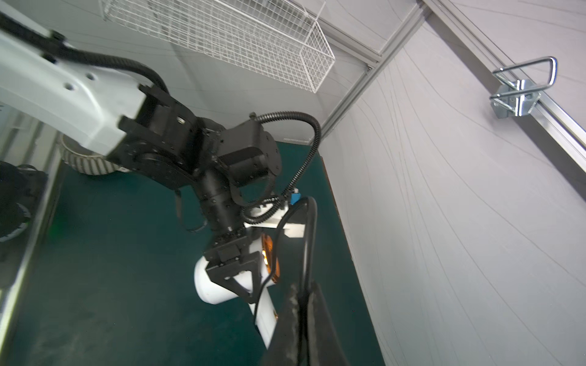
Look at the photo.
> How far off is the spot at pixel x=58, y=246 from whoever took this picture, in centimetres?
about 38.4 cm
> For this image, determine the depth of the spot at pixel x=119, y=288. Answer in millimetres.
about 397 mm
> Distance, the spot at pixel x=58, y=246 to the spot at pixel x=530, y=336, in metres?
about 0.889 m
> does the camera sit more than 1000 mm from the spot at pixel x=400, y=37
no
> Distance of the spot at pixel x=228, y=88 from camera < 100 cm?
yes
